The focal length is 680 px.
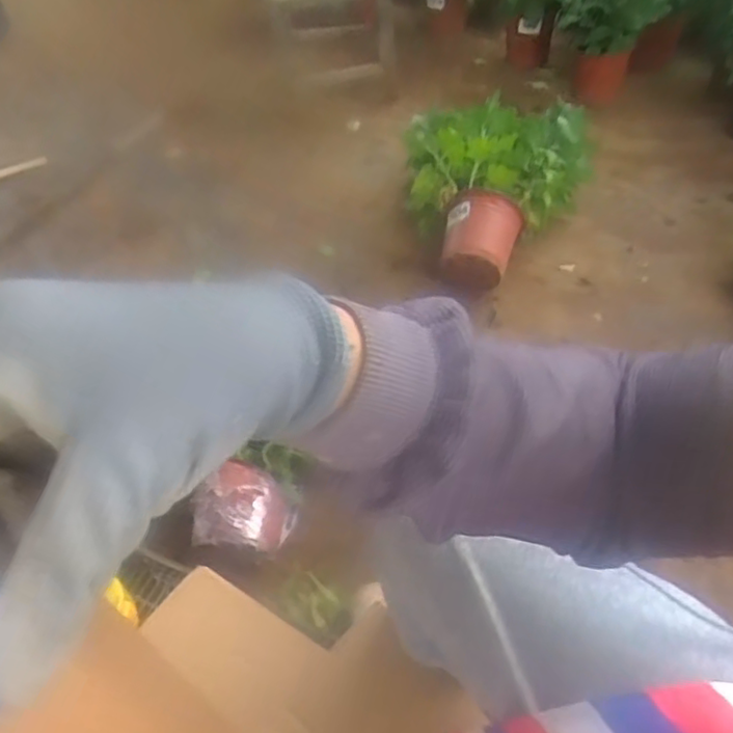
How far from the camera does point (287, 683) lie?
0.644m

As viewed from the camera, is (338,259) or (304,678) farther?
(338,259)

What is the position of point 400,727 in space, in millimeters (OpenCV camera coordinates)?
(31, 334, 632)

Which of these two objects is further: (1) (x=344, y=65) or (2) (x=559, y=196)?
(1) (x=344, y=65)

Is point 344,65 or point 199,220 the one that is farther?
point 344,65

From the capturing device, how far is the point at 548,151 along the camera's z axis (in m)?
1.425

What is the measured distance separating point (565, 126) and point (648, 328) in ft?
1.553

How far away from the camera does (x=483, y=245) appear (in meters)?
1.333

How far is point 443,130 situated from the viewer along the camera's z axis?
1.372m

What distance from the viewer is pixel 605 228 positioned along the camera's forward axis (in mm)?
1504

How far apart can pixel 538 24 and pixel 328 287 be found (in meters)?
1.384

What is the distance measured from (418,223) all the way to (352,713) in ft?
3.374

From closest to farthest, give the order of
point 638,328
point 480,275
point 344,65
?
point 480,275
point 638,328
point 344,65

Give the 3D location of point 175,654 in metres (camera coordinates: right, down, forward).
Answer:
(-0.176, 0.266, 0.630)

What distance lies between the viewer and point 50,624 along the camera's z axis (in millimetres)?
146

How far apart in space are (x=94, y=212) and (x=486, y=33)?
141.8cm

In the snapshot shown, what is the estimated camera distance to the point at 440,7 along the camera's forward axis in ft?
6.348

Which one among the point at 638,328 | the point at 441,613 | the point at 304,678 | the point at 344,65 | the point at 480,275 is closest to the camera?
the point at 441,613

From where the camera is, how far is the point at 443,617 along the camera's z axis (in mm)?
490

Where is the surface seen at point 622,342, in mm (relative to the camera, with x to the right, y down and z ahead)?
(548, -52, 1462)

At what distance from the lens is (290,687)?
64.2 cm

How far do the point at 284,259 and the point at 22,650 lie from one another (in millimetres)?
1309

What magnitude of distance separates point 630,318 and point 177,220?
39.53 inches
